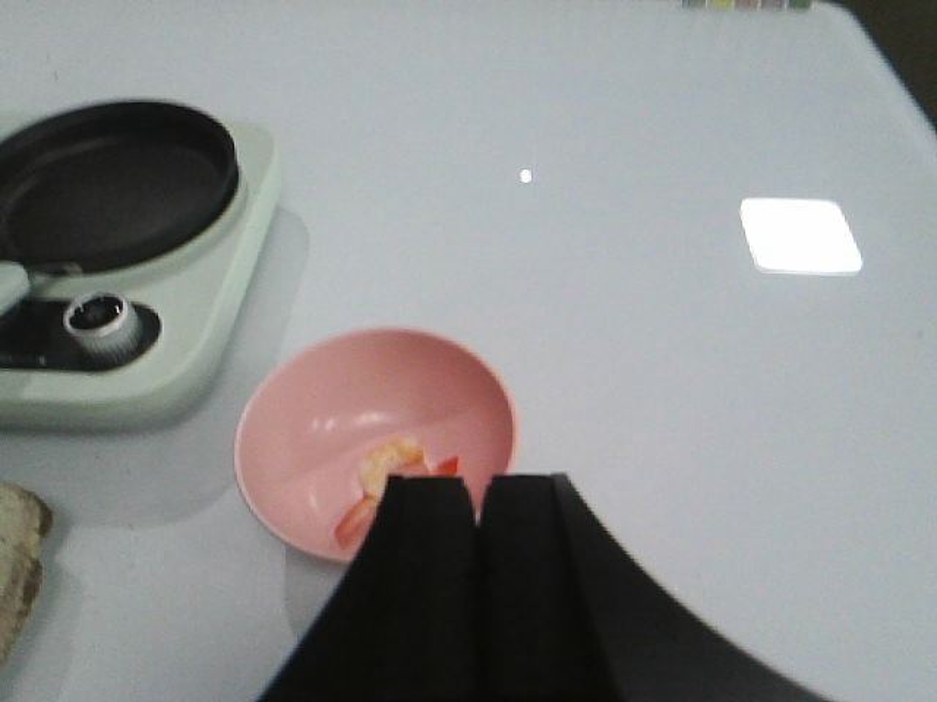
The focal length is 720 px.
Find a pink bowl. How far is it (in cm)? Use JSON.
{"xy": [359, 391], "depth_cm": 39.9}
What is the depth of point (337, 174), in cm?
57.9
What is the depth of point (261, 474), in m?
0.348
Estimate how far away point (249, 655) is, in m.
0.339
